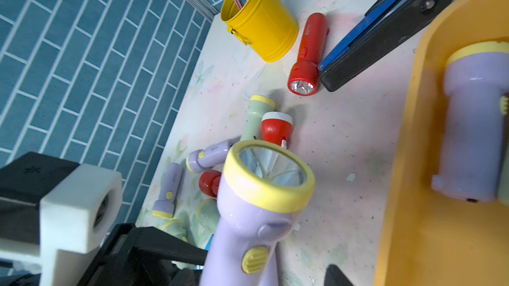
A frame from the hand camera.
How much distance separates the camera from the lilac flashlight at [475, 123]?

About 179 mm.

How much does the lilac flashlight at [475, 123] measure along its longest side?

About 126 mm.

